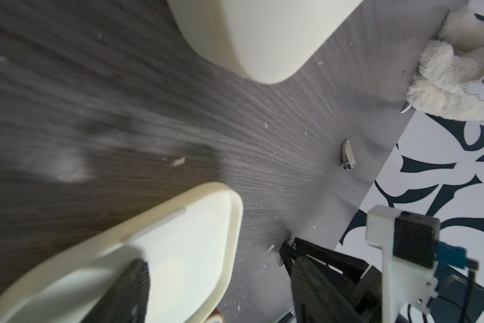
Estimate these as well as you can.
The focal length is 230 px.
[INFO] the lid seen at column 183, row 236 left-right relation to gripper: left
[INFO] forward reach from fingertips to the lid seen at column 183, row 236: 0.019 m
